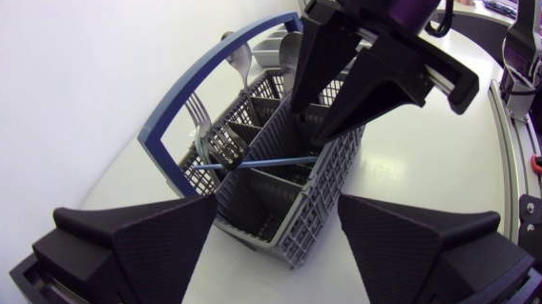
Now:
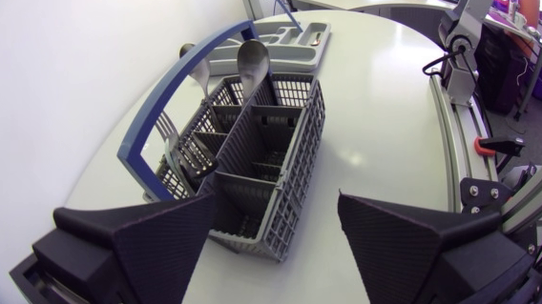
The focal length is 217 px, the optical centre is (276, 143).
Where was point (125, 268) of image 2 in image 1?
on the gripper
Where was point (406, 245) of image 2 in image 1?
on the gripper
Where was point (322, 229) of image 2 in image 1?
hidden
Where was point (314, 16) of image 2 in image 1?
hidden
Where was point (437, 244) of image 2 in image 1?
on the gripper
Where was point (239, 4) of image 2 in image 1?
out of view
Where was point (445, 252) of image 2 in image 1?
on the gripper
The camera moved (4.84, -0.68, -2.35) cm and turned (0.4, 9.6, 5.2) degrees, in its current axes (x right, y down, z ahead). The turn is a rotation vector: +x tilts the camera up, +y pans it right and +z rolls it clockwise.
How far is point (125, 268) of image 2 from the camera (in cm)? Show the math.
Same point in image 1: it moves with the camera, so can't triangulate
Depth by eye ≈ 3.7 cm
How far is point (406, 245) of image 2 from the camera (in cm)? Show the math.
Same point in image 1: it moves with the camera, so can't triangulate
Depth by eye ≈ 5.3 cm
